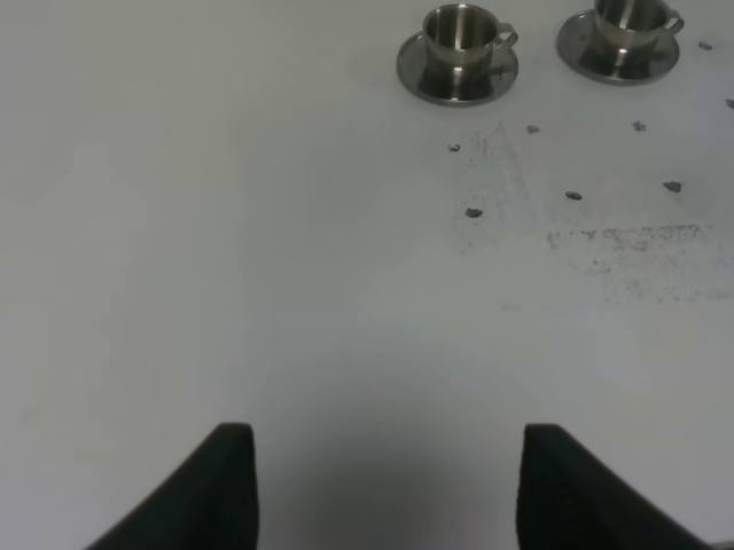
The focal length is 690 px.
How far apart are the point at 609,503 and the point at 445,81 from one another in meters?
0.468

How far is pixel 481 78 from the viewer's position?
0.525 m

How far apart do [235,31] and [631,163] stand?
0.338 m

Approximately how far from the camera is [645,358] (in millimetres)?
398

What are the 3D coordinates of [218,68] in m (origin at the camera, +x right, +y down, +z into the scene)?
(-0.124, -0.170, 0.562)

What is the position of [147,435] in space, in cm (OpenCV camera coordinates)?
(-12.0, 8.3, 37.2)

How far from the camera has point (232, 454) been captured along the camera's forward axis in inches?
4.14

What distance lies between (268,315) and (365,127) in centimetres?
17.7

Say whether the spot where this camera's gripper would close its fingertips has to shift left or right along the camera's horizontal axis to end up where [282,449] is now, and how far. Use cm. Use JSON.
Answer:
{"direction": "left", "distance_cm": 5.1}

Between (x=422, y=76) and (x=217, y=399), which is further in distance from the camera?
(x=422, y=76)

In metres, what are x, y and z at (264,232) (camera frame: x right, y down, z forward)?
(-0.072, -0.031, 0.458)

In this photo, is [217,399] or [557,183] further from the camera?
[557,183]

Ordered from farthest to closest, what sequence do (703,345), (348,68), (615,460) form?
(348,68)
(703,345)
(615,460)

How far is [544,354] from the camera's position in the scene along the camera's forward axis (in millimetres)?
400

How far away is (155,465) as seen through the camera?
363mm

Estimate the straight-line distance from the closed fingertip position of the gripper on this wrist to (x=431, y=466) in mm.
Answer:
248

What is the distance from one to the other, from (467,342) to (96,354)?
0.214m

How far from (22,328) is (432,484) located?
0.256 meters

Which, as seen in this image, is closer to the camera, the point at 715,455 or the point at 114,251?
the point at 715,455

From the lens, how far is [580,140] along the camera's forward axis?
50.7cm

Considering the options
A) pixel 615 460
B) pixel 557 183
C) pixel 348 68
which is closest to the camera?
pixel 615 460

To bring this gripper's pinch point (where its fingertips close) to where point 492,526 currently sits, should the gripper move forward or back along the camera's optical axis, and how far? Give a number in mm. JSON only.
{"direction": "forward", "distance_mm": 219}

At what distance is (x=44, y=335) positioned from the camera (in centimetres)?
41.1

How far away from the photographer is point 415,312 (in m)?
0.419

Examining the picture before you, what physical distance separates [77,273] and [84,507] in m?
0.153

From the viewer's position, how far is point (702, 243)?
17.64 inches

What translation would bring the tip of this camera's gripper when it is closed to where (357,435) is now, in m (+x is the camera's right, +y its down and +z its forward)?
(-0.012, 0.054, 0.248)
